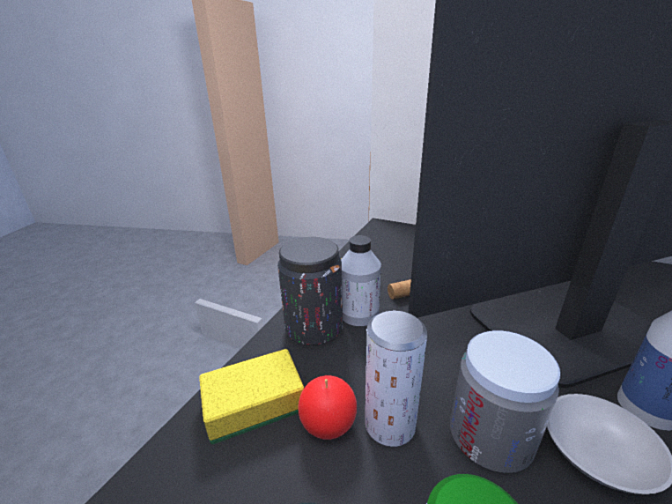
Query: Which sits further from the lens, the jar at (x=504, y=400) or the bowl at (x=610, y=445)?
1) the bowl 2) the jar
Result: 1)
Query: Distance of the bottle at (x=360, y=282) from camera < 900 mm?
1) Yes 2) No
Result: 1)
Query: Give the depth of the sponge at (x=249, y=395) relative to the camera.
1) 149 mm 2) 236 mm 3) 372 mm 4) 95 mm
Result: 3)
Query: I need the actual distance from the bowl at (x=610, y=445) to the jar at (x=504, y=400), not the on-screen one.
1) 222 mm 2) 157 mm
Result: 2)
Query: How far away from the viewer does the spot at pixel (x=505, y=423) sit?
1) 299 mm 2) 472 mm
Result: 1)
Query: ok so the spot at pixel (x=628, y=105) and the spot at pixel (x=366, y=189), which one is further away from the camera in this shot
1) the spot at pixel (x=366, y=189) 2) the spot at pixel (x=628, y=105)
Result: 1)
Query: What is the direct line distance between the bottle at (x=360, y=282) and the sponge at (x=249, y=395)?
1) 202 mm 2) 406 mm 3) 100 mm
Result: 1)
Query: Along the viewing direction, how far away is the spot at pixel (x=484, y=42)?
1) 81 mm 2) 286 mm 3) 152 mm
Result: 2)
